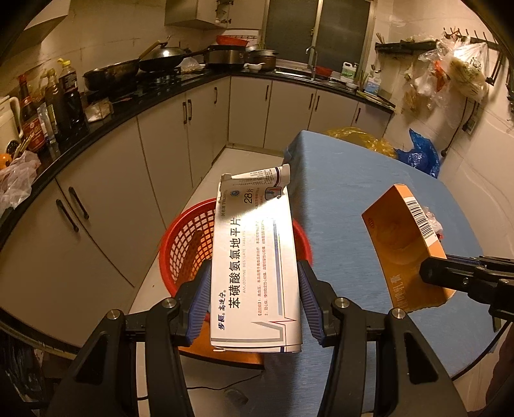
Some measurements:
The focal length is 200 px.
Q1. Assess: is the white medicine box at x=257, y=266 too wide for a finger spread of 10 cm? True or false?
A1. False.

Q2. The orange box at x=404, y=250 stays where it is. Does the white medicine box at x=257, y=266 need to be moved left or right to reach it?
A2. Right.

